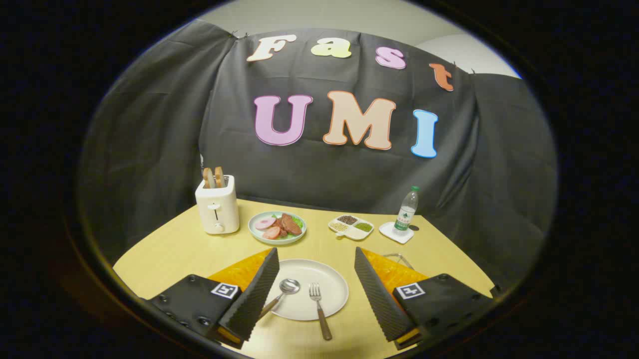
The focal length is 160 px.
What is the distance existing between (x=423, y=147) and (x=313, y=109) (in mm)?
609

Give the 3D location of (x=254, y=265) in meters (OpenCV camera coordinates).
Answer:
(-0.050, 0.067, 0.099)

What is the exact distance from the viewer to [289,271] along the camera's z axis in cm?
34.1

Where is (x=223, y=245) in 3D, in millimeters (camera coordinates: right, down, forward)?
(-297, 205, 397)

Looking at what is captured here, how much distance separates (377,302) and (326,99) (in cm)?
82.4

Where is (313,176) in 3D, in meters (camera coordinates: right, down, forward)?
(-0.044, -0.056, 0.799)

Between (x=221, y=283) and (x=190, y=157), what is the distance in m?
0.954

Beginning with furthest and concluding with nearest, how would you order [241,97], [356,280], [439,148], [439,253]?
1. [439,148]
2. [241,97]
3. [439,253]
4. [356,280]

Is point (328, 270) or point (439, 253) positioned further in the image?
point (439, 253)

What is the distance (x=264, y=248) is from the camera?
16.96 inches

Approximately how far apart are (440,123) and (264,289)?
1059 mm

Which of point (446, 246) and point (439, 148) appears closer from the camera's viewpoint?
point (446, 246)

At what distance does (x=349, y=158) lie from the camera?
2.536ft

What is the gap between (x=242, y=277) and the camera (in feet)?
0.262

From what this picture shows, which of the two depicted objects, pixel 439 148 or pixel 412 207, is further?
pixel 439 148

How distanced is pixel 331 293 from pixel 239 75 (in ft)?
3.633

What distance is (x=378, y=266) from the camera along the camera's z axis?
0.101 meters

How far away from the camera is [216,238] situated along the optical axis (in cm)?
42.4

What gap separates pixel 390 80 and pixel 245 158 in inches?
35.56

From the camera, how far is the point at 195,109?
586 mm

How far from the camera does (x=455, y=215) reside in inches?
29.92

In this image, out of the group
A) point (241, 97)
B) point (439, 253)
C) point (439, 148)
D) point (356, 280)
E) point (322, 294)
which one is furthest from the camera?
point (439, 148)

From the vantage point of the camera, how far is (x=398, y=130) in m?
0.725
